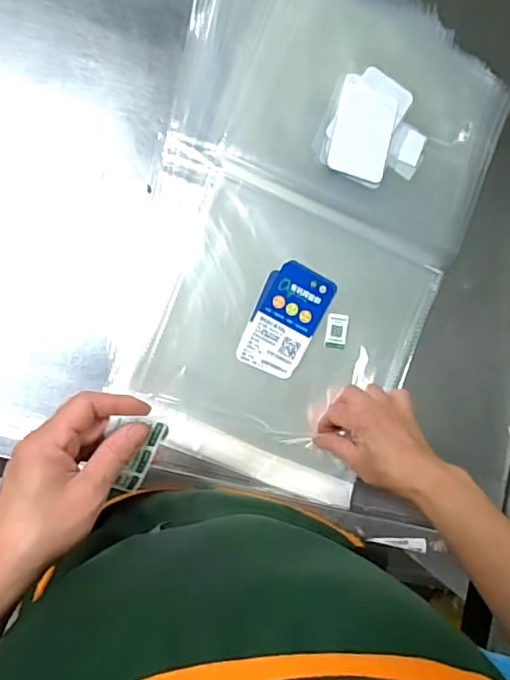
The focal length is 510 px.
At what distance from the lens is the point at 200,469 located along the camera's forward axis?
0.493m

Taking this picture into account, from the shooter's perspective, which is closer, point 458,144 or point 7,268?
point 7,268

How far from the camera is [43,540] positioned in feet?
0.921

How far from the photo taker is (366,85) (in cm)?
54.8

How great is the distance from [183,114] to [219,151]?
0.180 ft

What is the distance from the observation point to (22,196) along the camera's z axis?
1.648 ft

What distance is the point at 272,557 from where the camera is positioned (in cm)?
27.0

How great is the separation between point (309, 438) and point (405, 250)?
22.0 centimetres

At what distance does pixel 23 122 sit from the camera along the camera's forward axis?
511 millimetres

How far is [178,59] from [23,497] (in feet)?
1.504

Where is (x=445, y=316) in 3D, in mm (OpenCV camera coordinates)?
(203, -24, 547)

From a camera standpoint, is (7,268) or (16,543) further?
(7,268)

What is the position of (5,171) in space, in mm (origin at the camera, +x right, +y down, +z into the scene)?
(-245, -165, 503)

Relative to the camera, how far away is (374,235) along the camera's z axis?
21.12 inches

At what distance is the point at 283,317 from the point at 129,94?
0.914ft

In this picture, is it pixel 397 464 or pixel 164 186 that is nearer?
pixel 397 464

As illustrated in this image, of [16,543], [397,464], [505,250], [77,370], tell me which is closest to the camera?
[16,543]

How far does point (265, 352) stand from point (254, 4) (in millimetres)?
375

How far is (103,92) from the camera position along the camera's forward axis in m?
0.524

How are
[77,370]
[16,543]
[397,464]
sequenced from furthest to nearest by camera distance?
[77,370]
[397,464]
[16,543]

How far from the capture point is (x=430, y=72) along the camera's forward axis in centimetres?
56.8

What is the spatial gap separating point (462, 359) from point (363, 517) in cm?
19.8

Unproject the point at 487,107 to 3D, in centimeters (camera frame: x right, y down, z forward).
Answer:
(26.4, -26.4, 58.1)
